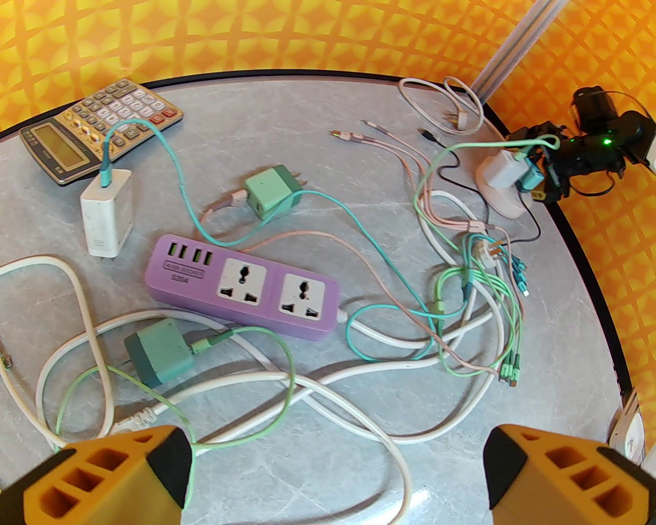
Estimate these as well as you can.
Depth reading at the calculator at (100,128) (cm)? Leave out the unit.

28.2

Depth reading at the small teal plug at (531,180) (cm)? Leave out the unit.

42.5

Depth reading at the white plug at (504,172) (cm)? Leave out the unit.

42.4

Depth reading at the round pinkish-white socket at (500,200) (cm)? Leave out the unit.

44.8

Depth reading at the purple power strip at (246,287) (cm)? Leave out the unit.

26.7

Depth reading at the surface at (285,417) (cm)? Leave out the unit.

26.2

